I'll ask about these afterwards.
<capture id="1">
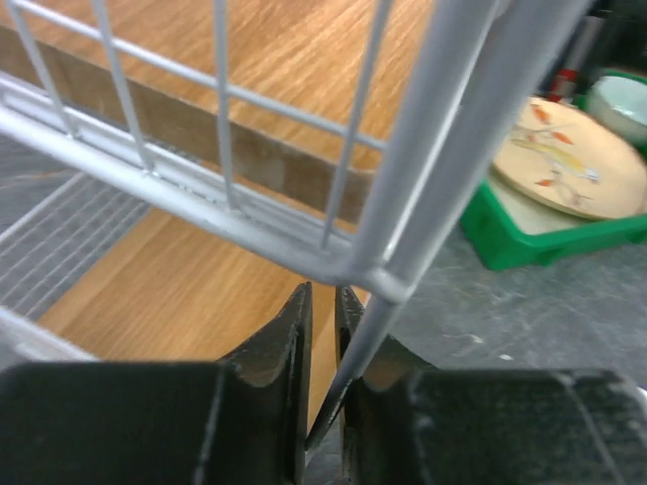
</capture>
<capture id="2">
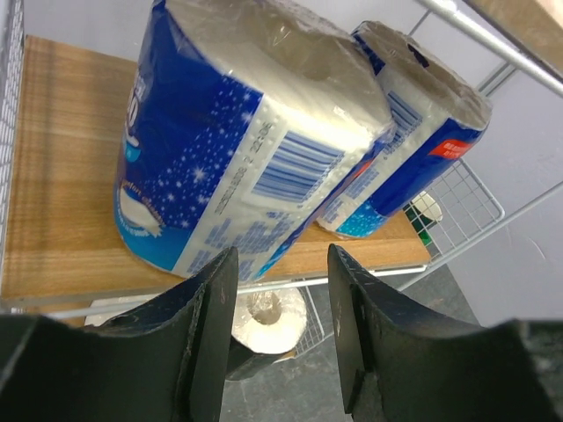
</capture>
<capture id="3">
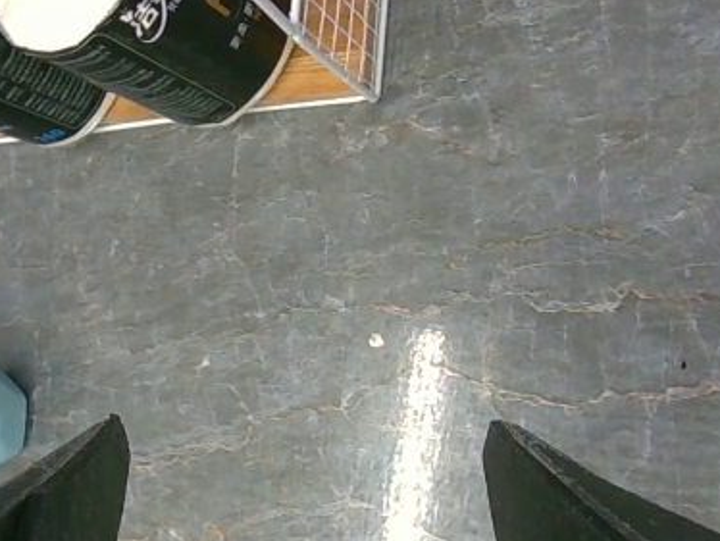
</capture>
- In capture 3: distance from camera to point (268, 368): 38 cm.
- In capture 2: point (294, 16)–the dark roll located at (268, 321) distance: 27 cm.
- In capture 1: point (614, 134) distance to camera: 46 cm.
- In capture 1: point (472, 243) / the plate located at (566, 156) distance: 19 cm.
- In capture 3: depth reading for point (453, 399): 33 cm.
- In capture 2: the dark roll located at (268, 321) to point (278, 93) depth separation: 24 cm.
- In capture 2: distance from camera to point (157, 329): 6 cm.
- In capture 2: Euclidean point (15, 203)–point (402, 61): 21 cm.
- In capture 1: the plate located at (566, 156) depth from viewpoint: 45 cm.
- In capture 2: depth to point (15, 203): 15 cm.
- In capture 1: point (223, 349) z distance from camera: 27 cm.
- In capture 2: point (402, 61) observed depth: 19 cm.
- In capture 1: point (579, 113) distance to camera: 48 cm.
